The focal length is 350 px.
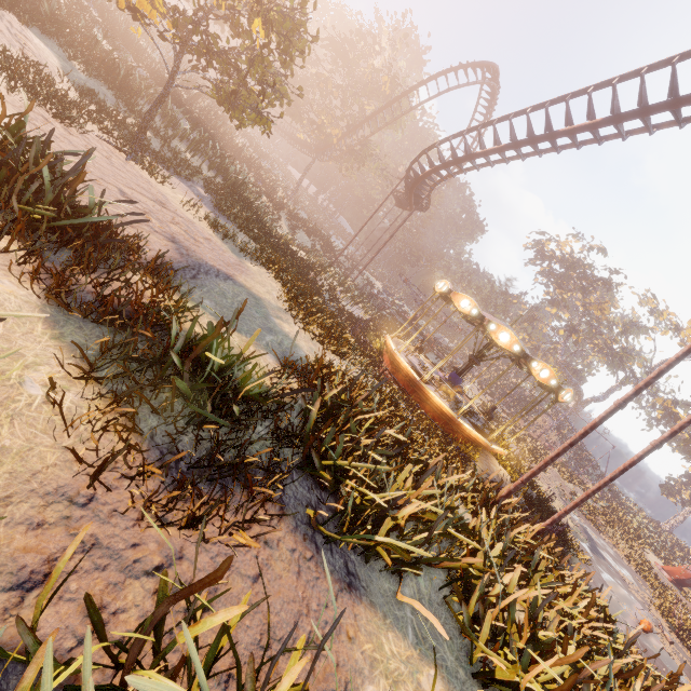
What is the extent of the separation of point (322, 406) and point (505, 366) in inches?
2738

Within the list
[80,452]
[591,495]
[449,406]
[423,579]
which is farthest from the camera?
[449,406]

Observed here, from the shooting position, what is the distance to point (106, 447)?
9.81 feet

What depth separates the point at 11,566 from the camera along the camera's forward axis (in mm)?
2039

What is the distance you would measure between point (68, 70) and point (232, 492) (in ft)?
46.9

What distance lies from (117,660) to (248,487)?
162 centimetres

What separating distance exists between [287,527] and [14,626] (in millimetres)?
2212

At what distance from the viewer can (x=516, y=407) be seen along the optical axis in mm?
53094

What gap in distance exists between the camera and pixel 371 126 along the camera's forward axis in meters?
38.8

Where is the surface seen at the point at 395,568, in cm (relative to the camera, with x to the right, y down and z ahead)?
(59, 260, 404)

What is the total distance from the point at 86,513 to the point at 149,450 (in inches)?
30.7

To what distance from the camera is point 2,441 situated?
8.18 feet

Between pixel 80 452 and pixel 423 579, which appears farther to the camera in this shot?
pixel 423 579

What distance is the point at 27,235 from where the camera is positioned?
4379 mm

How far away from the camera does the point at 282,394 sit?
5.09 meters

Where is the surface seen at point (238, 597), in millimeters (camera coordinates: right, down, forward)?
(-868, 2038, 2793)

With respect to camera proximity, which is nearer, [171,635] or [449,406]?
[171,635]

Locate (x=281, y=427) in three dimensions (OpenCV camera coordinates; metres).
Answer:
(-0.94, 1.19, 5.04)

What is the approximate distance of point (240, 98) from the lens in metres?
10.4

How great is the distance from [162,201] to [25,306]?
6.78m

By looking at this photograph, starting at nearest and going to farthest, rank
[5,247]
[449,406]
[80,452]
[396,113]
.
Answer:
1. [80,452]
2. [5,247]
3. [449,406]
4. [396,113]

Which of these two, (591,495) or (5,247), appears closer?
(5,247)

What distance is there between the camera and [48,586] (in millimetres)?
1830
